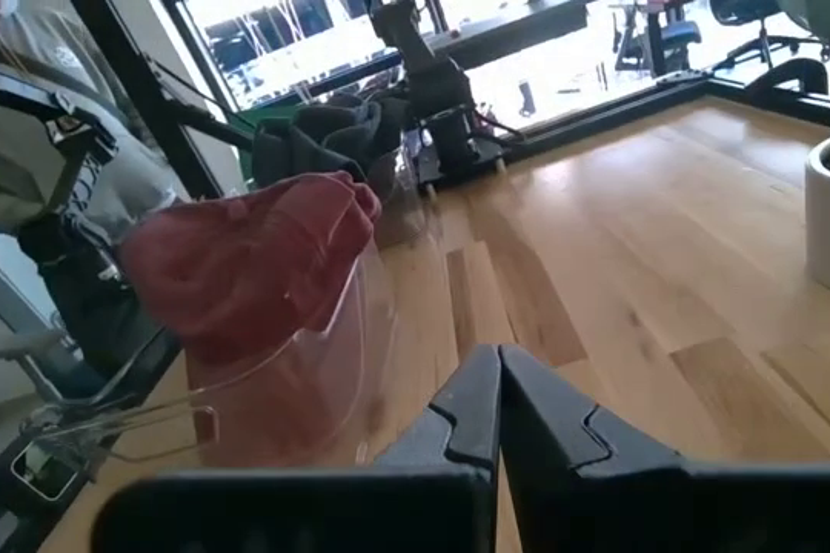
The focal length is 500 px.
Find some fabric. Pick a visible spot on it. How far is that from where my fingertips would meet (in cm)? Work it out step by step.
Where the fingertips would meet: at (505, 362), depth ≈ 10.9 cm
Fabric: at (237, 261), depth ≈ 35.0 cm
Forward = object depth - fingertip depth = 35.0 - 10.9 = 24.1 cm
Right of the fingertips ≈ -16.5 cm
Down from the fingertips ≈ -3.0 cm
Straight-line distance = √(forward² + right² + down²) = √(24.1² + (-16.5)² + (-3.0)²) = 29.4 cm
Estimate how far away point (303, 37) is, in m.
3.424
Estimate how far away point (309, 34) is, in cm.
342.0
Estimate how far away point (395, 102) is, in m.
0.636
